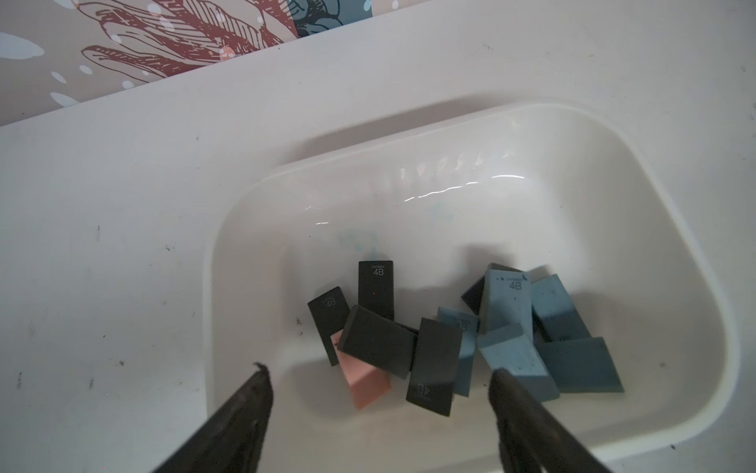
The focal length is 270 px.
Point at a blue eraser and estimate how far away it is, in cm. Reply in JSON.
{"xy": [555, 311], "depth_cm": 17.2}
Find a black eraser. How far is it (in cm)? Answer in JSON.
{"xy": [439, 339], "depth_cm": 15.6}
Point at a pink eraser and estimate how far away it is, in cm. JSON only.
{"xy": [368, 381], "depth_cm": 16.6}
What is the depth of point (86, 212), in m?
0.246
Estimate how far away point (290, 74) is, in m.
0.266
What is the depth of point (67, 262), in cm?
23.3
